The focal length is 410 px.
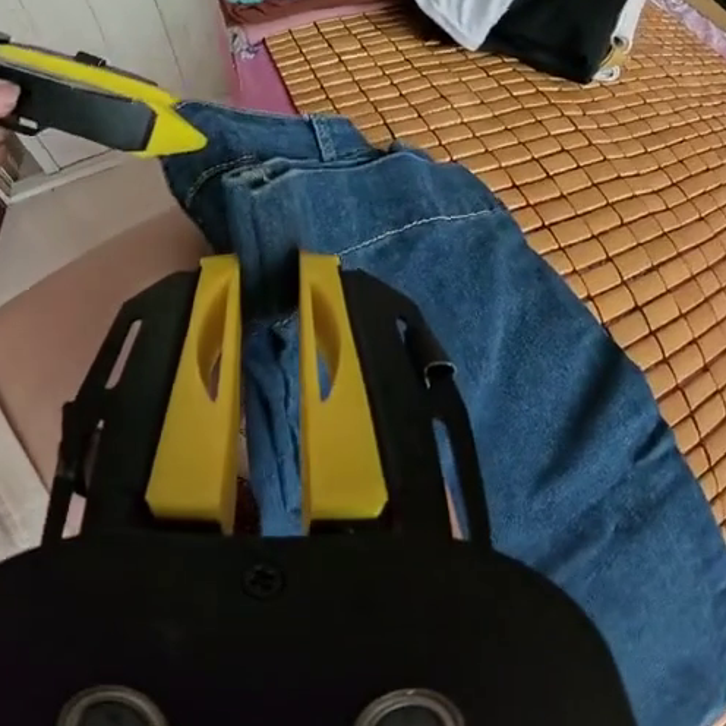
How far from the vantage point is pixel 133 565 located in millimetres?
48

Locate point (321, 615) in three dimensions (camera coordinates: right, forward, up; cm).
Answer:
(-0.4, 5.0, -3.3)

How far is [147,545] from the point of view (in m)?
0.051

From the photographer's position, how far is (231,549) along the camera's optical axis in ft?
0.175

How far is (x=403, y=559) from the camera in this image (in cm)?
5.7

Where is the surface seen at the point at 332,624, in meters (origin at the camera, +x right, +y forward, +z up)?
(-0.002, 0.049, -0.034)

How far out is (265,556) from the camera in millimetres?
54

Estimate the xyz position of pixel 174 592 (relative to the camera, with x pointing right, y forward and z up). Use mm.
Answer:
(-22, 47, -31)

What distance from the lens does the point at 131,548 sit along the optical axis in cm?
5.0

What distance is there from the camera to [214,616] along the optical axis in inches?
1.84

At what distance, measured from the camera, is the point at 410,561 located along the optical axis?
5.7 centimetres

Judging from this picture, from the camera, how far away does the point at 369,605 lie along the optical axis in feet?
0.170
